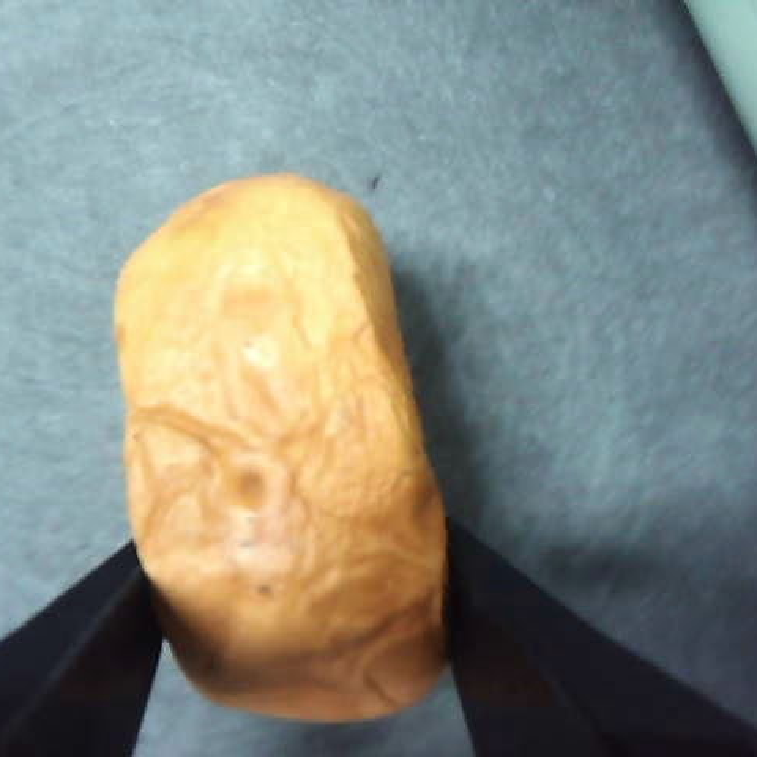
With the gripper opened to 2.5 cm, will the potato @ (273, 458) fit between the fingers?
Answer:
no
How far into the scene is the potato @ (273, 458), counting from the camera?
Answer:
Around 9.3 cm.
